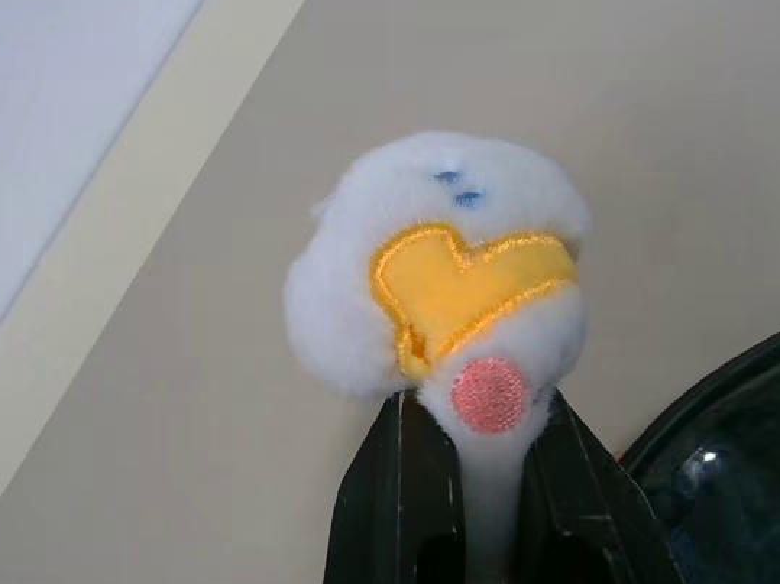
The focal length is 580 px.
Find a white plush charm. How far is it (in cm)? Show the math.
Position in the image: (431, 284)
Opposite edges: (285, 296), (554, 387)
Apparent size = sqrt((554 - 285)**2 + (387 - 296)**2) = 284 px
Real size ~ 4.0 cm
Distance from the camera = focal length * real size / apparent size = 580 * 4.0 / 284 = 8.2 cm
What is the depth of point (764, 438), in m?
0.118
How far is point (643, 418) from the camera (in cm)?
13.3
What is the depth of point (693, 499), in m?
0.122
